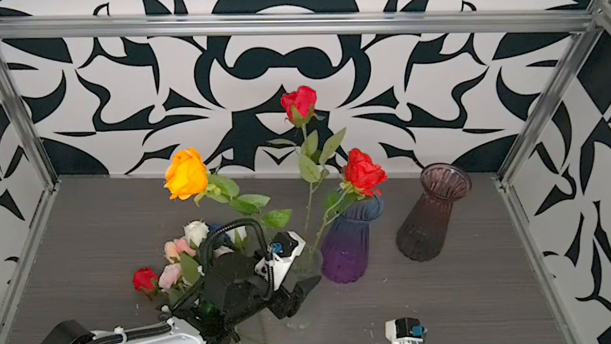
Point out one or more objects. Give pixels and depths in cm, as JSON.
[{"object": "purple blue glass vase", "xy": [344, 249], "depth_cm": 107.2}, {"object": "dark maroon glass vase", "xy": [422, 232], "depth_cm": 101.7}]
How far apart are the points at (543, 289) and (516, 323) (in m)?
0.165
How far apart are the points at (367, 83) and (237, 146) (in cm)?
35.0
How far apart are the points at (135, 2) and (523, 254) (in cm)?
101.3
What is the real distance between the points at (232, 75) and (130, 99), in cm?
24.7
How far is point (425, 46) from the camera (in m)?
1.010
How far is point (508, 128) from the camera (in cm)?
118.7
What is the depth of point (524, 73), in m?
1.063
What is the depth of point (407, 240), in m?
1.060
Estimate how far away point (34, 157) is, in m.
1.196
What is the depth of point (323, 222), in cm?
82.3
